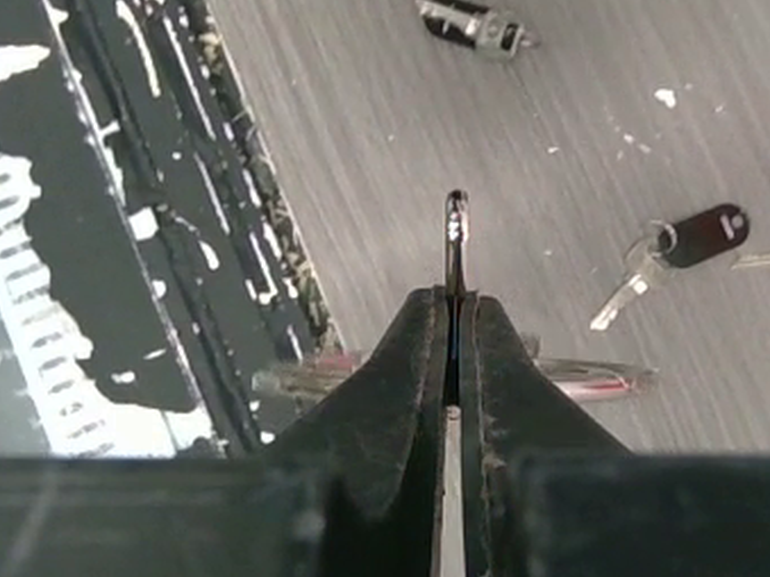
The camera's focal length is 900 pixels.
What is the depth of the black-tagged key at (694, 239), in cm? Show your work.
Real size ≈ 4.8 cm
Opposite edges: (658, 253), (748, 220)
Size in pixels = √((748 − 658)² + (253 − 220)²) = 96 px
Depth = focal length × real size / size in pixels = 900 × 4.8 / 96 = 45.0 cm
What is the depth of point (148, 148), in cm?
41.6
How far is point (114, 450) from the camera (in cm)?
40.2
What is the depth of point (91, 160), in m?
0.413
